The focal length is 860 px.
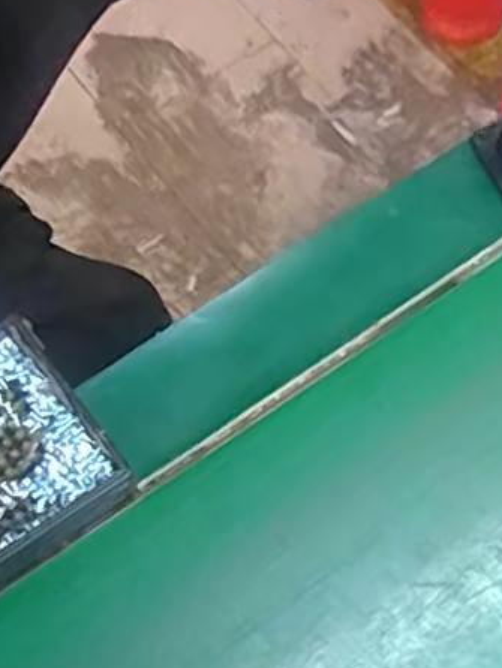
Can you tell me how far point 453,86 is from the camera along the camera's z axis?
1.426 meters

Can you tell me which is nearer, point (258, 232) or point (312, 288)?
point (312, 288)

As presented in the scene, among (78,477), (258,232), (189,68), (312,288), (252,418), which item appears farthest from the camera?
(189,68)

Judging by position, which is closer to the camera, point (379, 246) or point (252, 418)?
point (252, 418)

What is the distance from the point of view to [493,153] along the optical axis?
421 mm

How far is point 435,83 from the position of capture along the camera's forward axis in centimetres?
143.0

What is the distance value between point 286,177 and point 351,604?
105.6 cm

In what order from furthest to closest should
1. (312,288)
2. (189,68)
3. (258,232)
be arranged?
(189,68) → (258,232) → (312,288)

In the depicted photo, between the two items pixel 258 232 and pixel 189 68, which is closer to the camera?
pixel 258 232

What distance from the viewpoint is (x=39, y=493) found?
0.327 metres

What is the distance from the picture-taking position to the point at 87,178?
132.0 cm

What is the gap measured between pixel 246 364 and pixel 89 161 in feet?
3.330

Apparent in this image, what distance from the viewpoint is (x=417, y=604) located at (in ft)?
1.072

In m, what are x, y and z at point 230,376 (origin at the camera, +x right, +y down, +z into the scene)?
(-0.009, 0.019, 0.377)

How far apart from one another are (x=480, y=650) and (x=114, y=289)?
0.335 meters

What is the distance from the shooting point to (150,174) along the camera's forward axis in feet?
4.333

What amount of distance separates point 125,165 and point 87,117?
0.318ft

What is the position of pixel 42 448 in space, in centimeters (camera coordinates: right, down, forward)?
(-8.4, 4.6, 33.7)

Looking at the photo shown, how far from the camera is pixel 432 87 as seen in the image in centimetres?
142.6

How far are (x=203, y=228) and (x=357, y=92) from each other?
339mm

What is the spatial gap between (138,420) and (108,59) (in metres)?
1.157

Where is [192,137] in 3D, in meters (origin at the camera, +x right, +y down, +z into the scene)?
(-0.090, -0.288, 1.354)

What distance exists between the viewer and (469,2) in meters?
1.423
